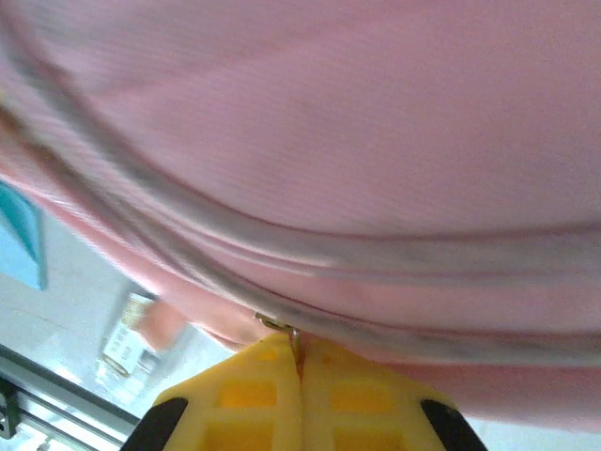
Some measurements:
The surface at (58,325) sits 10 in from the camera.
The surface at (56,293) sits 10 in from the camera.
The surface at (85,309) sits 10 in from the camera.
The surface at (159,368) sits 10 in from the camera.
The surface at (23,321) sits 11 in from the camera.
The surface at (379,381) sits 3 in from the camera.
